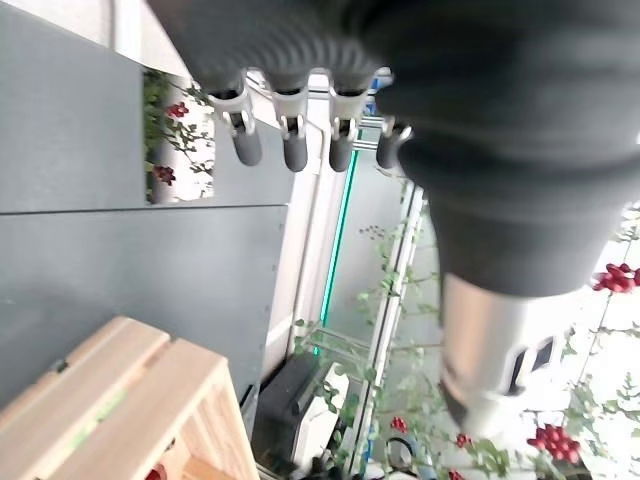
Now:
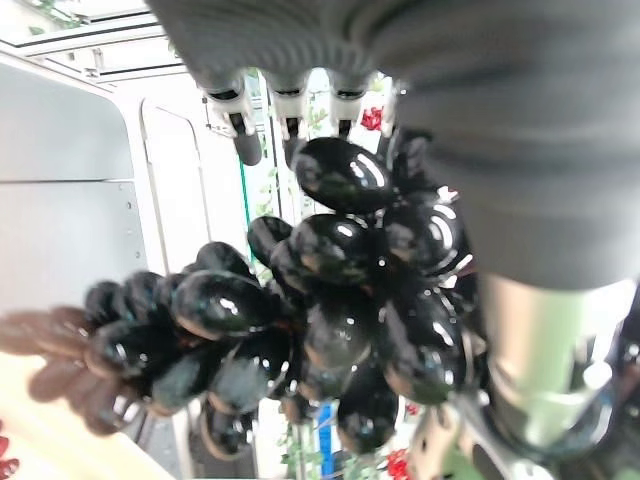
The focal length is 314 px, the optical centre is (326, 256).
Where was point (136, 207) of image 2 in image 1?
[284, 230]
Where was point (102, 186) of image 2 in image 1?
[269, 212]
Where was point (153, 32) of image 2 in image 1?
hidden
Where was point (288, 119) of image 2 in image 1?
on the gripper
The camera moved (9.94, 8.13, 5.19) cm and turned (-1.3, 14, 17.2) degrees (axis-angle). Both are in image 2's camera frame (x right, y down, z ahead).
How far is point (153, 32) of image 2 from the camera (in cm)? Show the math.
Match in image 1: hidden, so can't triangulate
Depth: about 75.2 cm
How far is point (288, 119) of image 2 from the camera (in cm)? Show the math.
Match in image 1: it moves with the camera, so can't triangulate
Depth: about 15.9 cm
